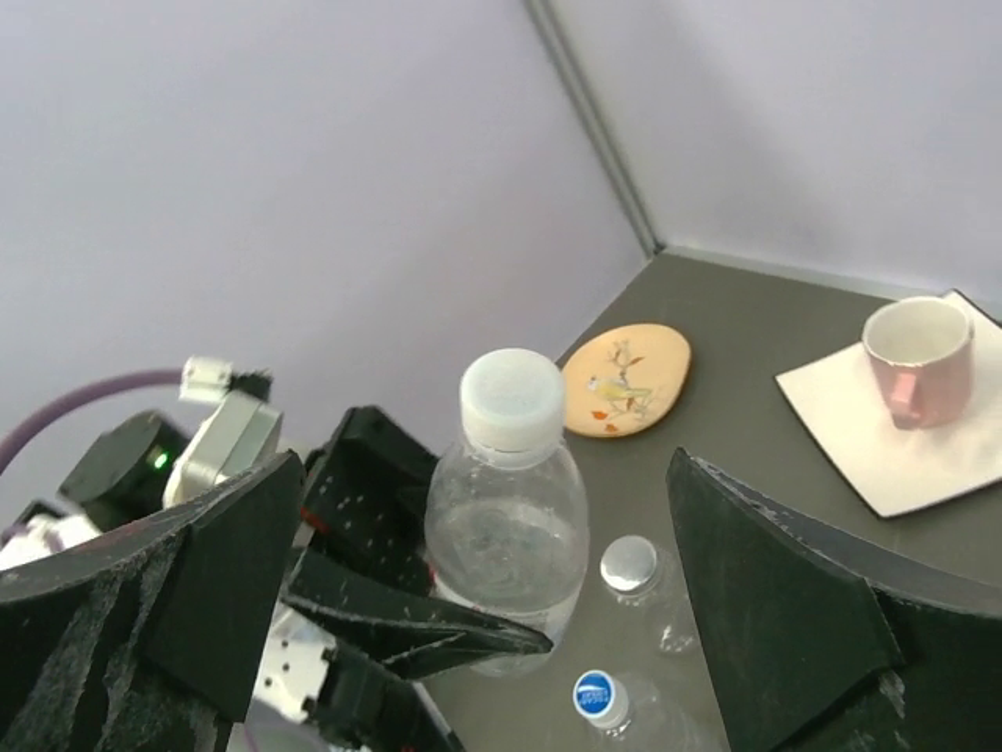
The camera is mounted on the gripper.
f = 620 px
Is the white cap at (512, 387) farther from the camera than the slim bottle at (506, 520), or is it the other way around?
slim bottle
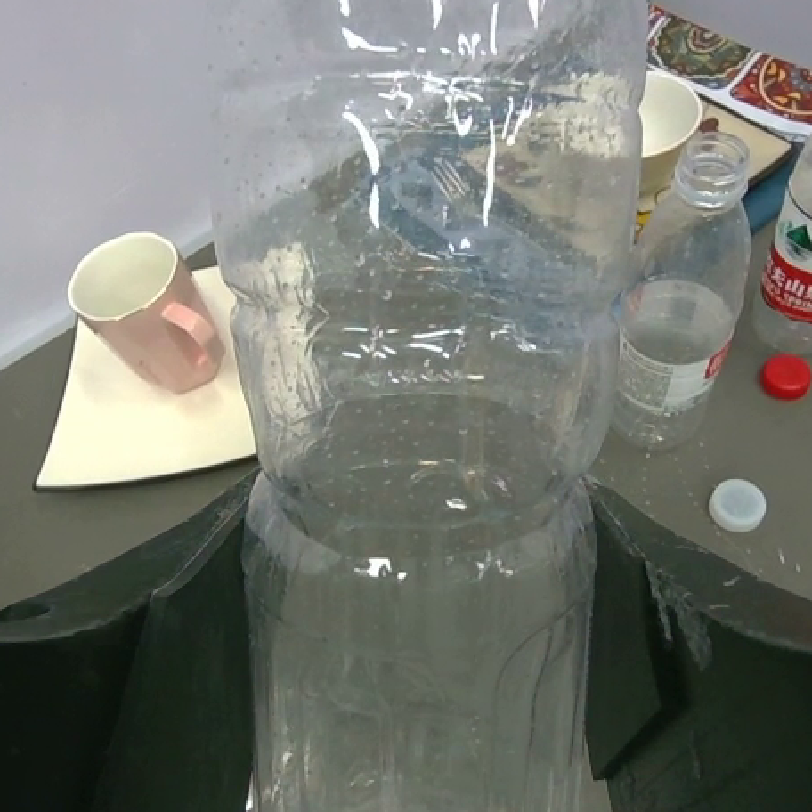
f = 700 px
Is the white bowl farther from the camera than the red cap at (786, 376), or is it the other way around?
white bowl
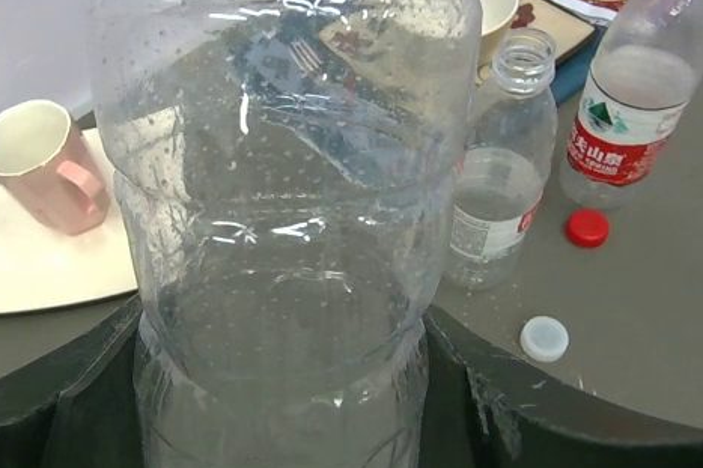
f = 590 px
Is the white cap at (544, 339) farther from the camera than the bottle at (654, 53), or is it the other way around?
white cap
